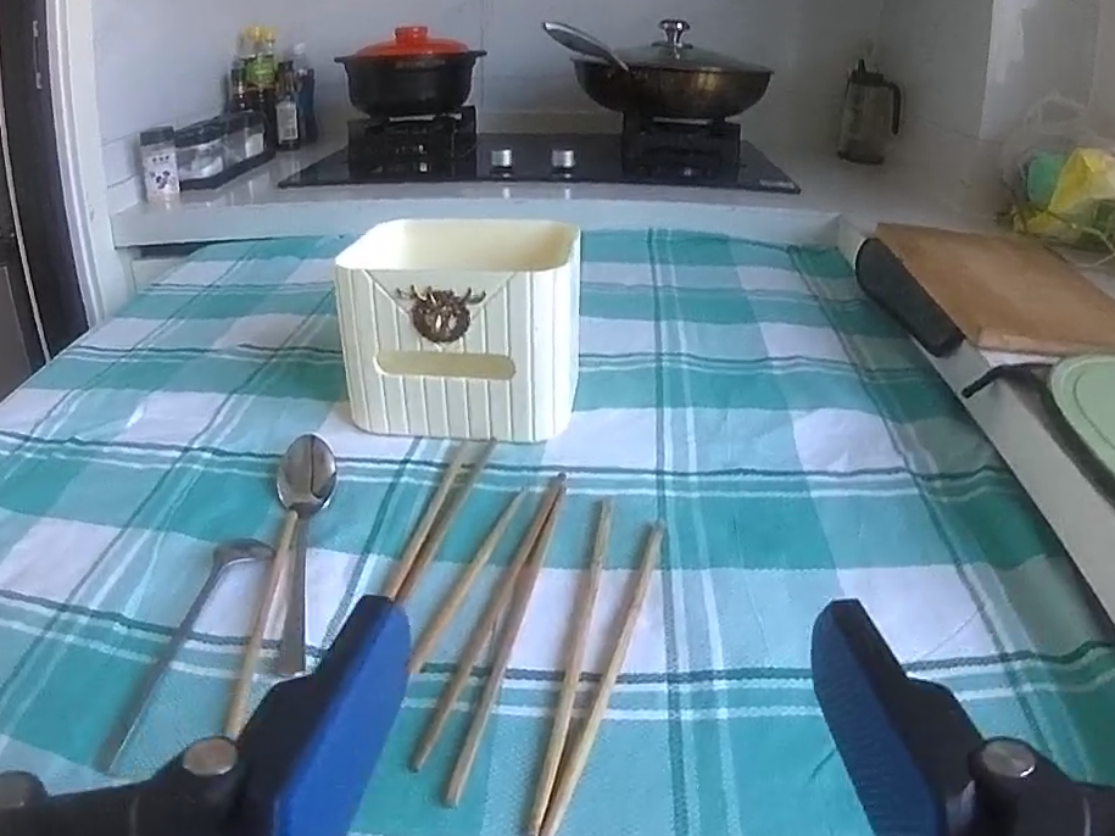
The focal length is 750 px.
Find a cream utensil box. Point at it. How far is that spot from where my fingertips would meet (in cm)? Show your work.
Where the fingertips would meet: pixel (613, 612), depth ≈ 12.9 cm
Cream utensil box: pixel (460, 329), depth ≈ 48.0 cm
Forward = object depth - fingertip depth = 48.0 - 12.9 = 35.1 cm
Right of the fingertips ≈ -9.7 cm
Down from the fingertips ≈ -8.6 cm
Distance = sqrt(forward^2 + right^2 + down^2) = sqrt(35.1^2 + (-9.7)^2 + (-8.6)^2) = 37.4 cm
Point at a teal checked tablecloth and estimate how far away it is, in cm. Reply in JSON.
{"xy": [741, 440], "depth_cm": 53.0}
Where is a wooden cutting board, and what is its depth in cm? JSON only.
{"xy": [1009, 294], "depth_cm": 60.8}
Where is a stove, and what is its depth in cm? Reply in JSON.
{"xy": [534, 160], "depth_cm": 108.3}
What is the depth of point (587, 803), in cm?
27.7
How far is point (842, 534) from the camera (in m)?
0.44
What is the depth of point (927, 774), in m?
0.07
